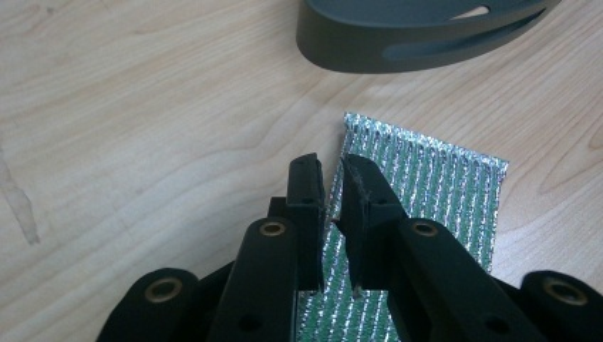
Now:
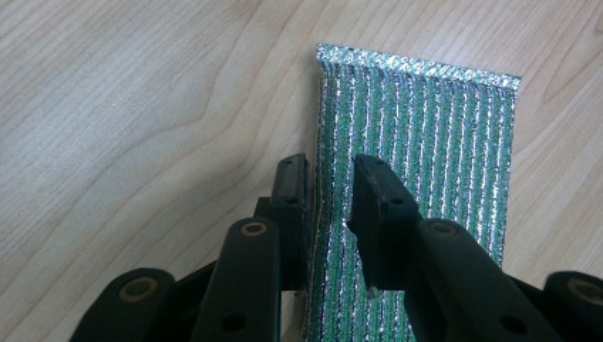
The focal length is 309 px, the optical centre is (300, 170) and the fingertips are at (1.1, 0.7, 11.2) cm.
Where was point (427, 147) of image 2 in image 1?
[419, 194]
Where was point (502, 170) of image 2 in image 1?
[488, 229]
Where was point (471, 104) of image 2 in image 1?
[460, 171]
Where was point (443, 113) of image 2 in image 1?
[435, 172]
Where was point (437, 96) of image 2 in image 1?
[431, 159]
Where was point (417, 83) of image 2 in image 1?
[416, 148]
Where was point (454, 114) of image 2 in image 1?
[445, 175]
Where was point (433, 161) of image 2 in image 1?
[423, 206]
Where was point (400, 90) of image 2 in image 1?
[401, 150]
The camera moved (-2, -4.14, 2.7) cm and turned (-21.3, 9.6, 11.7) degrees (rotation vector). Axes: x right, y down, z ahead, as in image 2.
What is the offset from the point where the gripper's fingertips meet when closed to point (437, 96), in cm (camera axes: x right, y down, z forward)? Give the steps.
Match in image 1: (431, 159)
Lens distortion: small
With the camera's turn undone = (431, 159) rotated by (21.3, -9.6, -11.7) degrees = (366, 18)
Disparity in y = 18 - 96 = -78 px
Pixels from centre = 18 - 170 = -152 px
Depth = (focal length · move down - pixels from centre · move ahead) / disparity = (309 · (-4.14) - (-152) · 2.7) / (-78) = (-1279.26 - (-410.4)) / (-78) = -868.86 / (-78) = 11.1 cm
Right of the camera = (x - centre x) · depth / focal length = (437 - 300) · 11.1 / 309 = 4.9 cm
Down from the camera = (y - centre y) · depth / focal length = (96 - 170) · 11.1 / 309 = -2.7 cm
Offset = (right, down, depth) - fingertips = (4.9, -2.7, 11.1) - (1.1, 0.7, 11.2) = (3.8, -3.4, -0.1) cm
Would the fingertips close on that exact spot? no
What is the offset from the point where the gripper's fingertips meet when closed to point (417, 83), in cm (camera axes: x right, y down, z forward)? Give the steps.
Match in image 1: (416, 148)
Lens distortion: small
With the camera's turn undone = (416, 148) rotated by (21.3, -9.6, -11.7) degrees = (350, 8)
Disparity in y = 8 - 83 = -75 px
Pixels from centre = 8 - 170 = -162 px
Depth = (focal length · move down - pixels from centre · move ahead) / disparity = (309 · (-4.14) - (-162) · 2.7) / (-75) = (-1279.26 - (-437.4)) / (-75) = -841.86 / (-75) = 11.2 cm
Right of the camera = (x - centre x) · depth / focal length = (417 - 300) · 11.2 / 309 = 4.2 cm
Down from the camera = (y - centre y) · depth / focal length = (83 - 170) · 11.2 / 309 = -3.2 cm
Offset = (right, down, depth) - fingertips = (4.2, -3.2, 11.2) - (1.1, 0.7, 11.2) = (3.1, -3.9, 0.0) cm
Would the fingertips close on that exact spot? no
